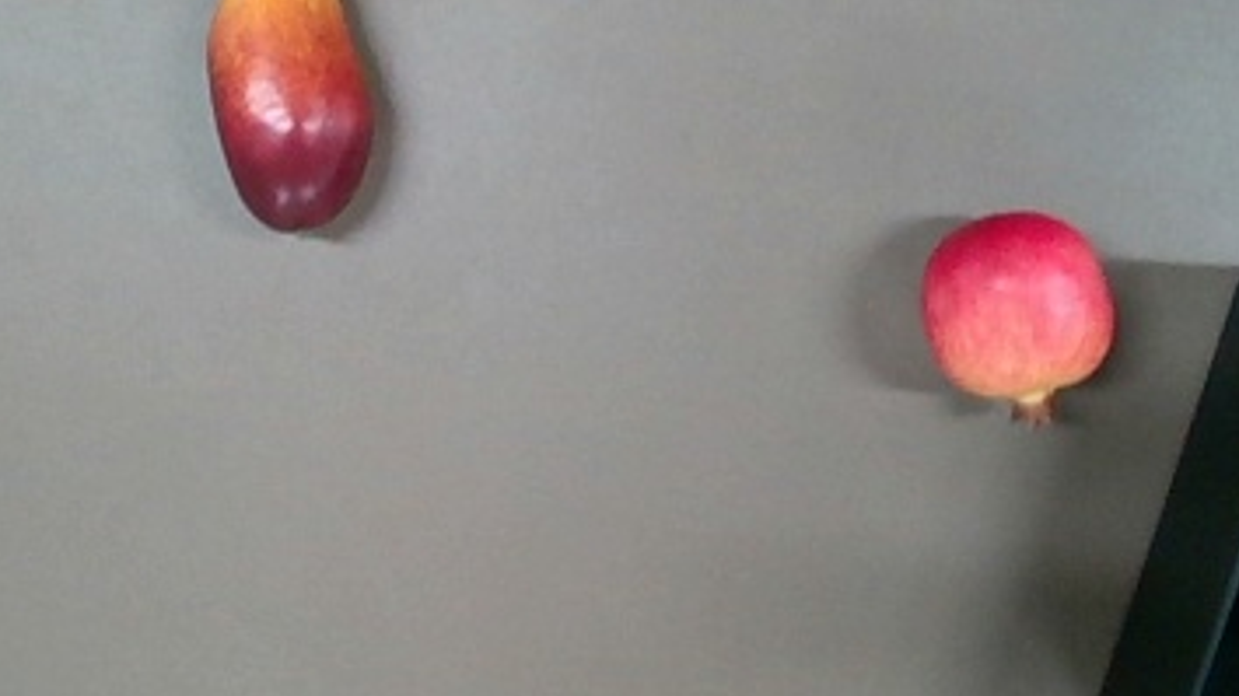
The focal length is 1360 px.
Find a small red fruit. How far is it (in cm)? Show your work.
Pixel: (1016, 306)
Edges: (929, 260), (1105, 353)
Apparent size = sqrt((1105 - 929)^2 + (353 - 260)^2) = 199 px
Actual size ≈ 7.8 cm
Distance = focal length * actual size / apparent size = 1360 * 7.8 / 199 = 53.3 cm
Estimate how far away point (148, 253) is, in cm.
63.2
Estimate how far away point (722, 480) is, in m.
0.618
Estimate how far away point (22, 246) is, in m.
0.637
